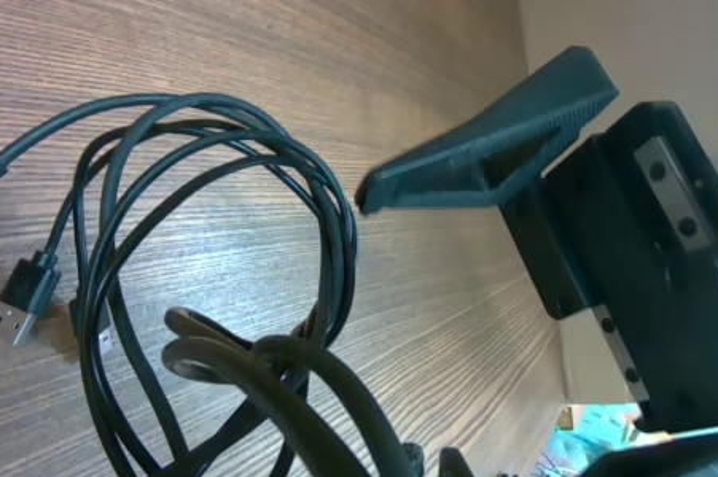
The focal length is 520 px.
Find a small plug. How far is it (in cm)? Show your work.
Pixel: (27, 291)
Opposite edges: (6, 340), (44, 252)
Size in pixels = sqrt((44 - 6)^2 + (340 - 252)^2) = 96 px
Real size ≈ 3.6 cm
Depth = focal length * real size / size in pixels = 520 * 3.6 / 96 = 19.5 cm
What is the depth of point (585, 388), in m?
0.961
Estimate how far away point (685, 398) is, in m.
0.158
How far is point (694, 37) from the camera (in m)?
0.777
